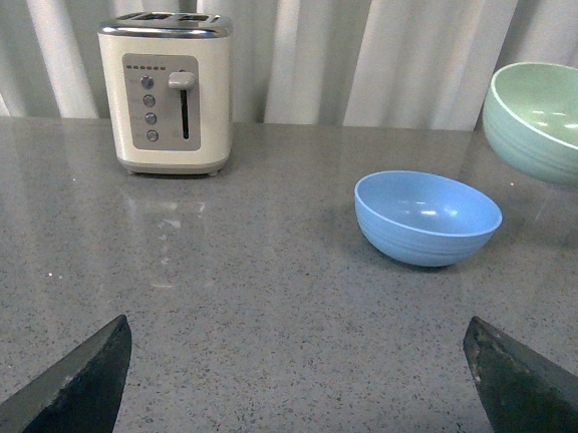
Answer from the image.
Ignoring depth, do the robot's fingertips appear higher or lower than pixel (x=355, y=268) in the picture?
lower
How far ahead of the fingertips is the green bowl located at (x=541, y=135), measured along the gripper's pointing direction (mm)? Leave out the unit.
238
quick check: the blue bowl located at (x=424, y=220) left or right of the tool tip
right
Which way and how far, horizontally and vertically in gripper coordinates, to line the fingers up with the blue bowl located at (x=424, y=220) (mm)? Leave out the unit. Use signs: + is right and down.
[170, 118]
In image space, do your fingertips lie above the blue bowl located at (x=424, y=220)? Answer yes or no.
no
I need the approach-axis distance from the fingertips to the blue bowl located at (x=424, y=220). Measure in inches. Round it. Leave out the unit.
12
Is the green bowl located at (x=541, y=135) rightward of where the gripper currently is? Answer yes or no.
yes
